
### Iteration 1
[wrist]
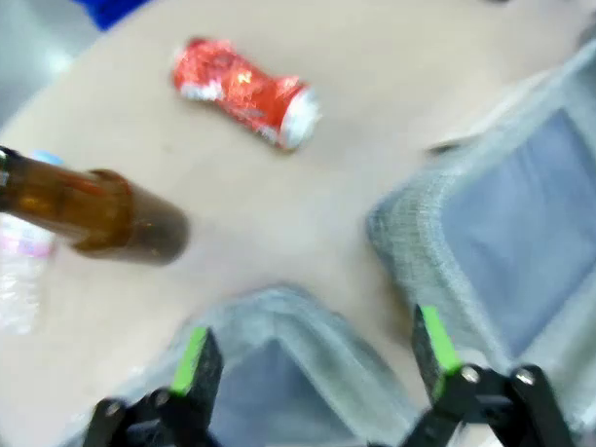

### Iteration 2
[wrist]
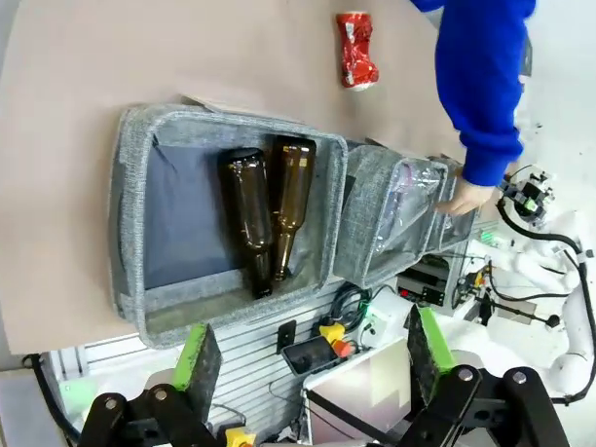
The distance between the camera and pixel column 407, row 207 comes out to 75.4 cm.
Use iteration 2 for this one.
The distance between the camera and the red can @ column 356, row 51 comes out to 48.7 cm.
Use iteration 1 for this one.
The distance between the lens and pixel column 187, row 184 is 29.4 cm.
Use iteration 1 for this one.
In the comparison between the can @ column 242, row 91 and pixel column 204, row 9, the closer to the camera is the can @ column 242, row 91.
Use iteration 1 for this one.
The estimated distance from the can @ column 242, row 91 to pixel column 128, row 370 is 26.0 cm.
